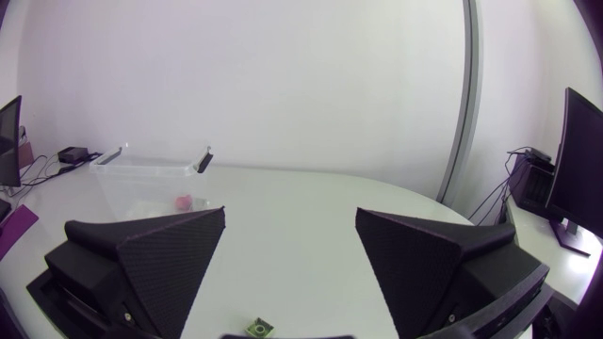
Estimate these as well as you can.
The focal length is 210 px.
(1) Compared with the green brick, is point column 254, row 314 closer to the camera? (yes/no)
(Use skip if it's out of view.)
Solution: No
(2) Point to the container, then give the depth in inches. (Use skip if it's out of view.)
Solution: column 141, row 174, 13 inches
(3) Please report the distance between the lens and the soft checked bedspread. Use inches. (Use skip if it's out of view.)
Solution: skip
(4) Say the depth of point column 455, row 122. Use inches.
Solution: 29 inches
